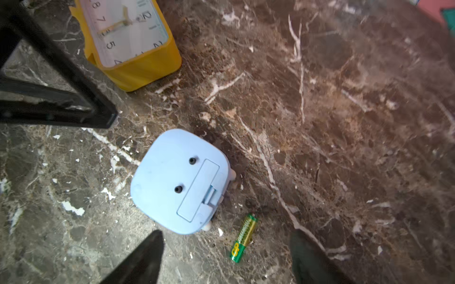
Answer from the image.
With y measured upward from the image's bottom edge, is the y of the battery seen at 250,222 greater than the y of the yellow clock?
[A] no
[B] yes
=> [A]
Always grabbing the leftmost remaining item in view, which of the battery seen at 250,222 or the yellow clock gets picked second?
[A] the battery
[B] the yellow clock
=> [A]
Cropping steadily from the left border, which object starts losing pixels first: the battery seen at 250,222 or the yellow clock?
[A] the yellow clock
[B] the battery
=> [A]
